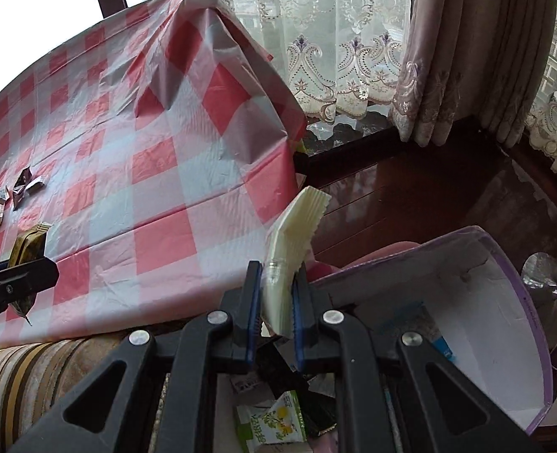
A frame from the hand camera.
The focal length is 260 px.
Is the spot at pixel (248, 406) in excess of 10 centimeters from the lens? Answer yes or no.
Yes
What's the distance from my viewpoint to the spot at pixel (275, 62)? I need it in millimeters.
747 millimeters
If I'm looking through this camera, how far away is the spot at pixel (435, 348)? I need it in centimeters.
6.4 centimeters
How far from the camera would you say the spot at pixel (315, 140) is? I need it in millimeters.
1036 millimeters
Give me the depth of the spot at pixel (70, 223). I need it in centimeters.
22.7 centimeters
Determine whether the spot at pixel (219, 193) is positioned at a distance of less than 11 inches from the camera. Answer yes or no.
Yes
